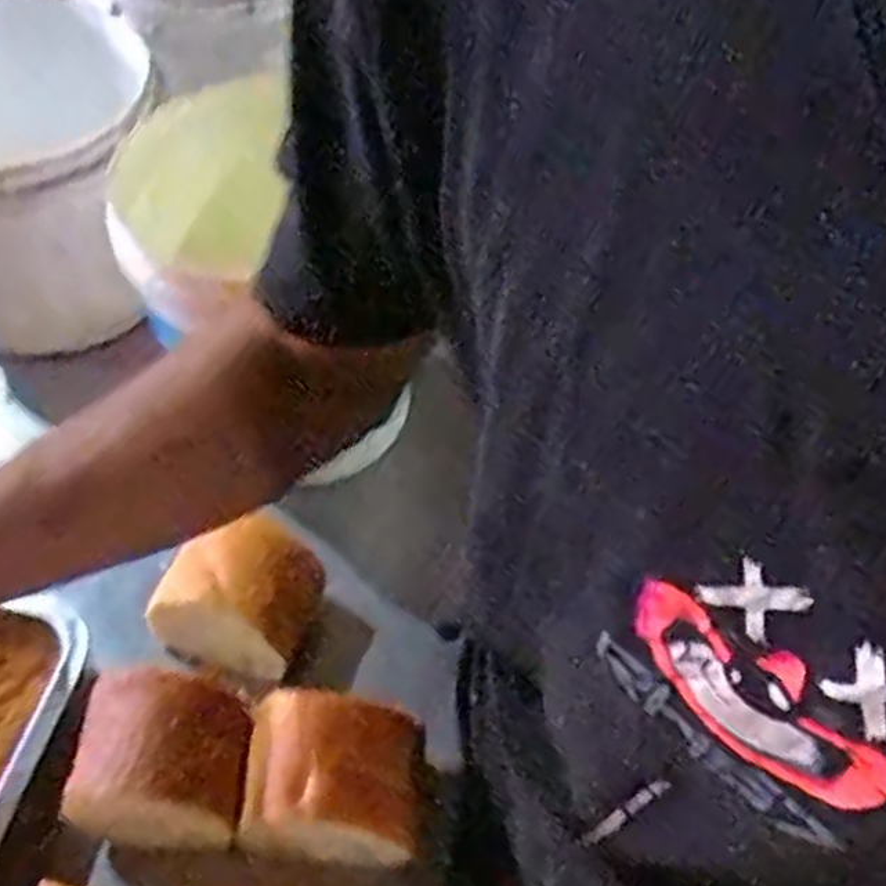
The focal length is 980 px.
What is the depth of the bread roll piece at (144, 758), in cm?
51.4
